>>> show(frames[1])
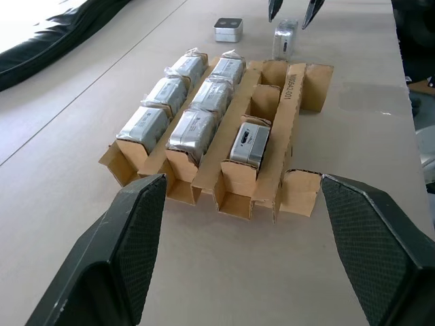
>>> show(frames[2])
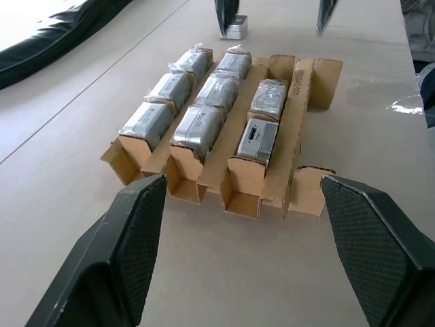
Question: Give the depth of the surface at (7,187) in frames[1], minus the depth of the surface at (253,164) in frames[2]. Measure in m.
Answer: 0.066 m

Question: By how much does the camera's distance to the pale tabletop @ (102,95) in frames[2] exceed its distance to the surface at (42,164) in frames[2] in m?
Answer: around 0.073 m

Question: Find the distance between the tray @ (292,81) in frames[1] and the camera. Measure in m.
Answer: around 0.259 m

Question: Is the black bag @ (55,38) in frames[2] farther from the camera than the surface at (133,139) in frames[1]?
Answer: yes

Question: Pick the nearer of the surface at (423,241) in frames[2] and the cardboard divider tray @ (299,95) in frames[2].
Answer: the surface at (423,241) in frames[2]

